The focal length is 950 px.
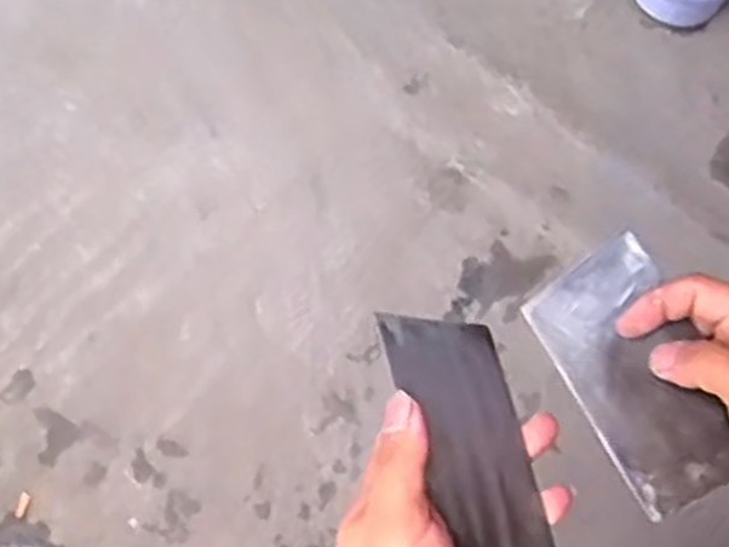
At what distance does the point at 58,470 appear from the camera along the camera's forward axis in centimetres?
130.9

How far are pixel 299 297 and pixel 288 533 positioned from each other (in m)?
0.323

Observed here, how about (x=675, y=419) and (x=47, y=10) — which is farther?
(x=47, y=10)

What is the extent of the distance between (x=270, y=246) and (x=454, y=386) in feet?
3.037

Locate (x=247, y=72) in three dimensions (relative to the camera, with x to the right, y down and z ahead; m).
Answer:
(-0.177, -0.304, 1.433)

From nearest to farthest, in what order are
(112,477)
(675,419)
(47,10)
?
(675,419), (112,477), (47,10)

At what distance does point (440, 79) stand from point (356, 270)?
0.325 metres

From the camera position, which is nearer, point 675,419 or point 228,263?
point 675,419

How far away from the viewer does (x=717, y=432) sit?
0.462m

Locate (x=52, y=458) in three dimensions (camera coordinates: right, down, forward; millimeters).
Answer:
(-433, 256, 1312)

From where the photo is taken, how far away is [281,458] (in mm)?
1303

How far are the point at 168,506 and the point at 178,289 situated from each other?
303 mm

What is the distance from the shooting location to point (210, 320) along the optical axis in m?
1.346

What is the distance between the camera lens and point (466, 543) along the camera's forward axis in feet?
1.361

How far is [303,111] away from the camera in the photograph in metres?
1.413

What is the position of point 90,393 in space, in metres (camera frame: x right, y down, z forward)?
(-0.385, 0.169, 1.327)

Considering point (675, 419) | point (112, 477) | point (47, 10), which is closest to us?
point (675, 419)

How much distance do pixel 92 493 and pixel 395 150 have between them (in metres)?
0.650

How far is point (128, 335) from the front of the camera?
1.347m

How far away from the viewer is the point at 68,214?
138.4cm

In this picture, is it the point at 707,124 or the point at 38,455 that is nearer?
the point at 38,455

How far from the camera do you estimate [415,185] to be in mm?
1383

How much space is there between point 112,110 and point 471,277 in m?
0.578
